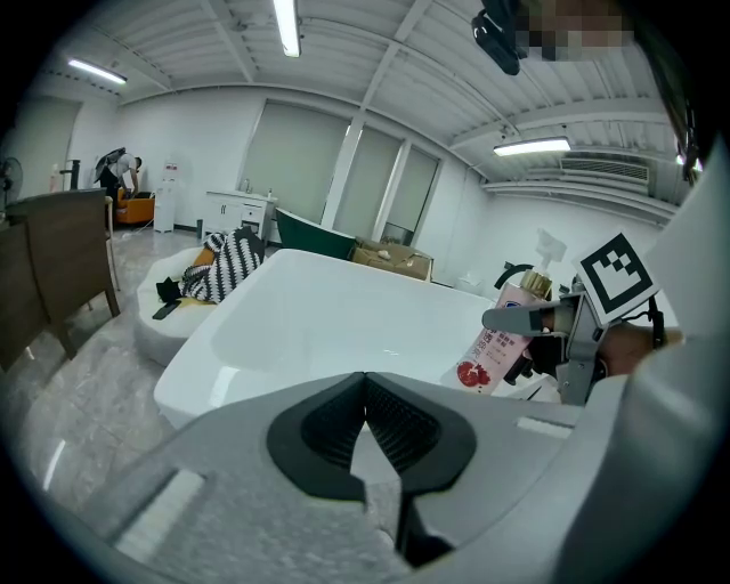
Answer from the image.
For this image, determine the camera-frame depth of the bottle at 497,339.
0.18 meters

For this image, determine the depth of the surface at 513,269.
0.44 meters

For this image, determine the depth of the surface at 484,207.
3.30 meters

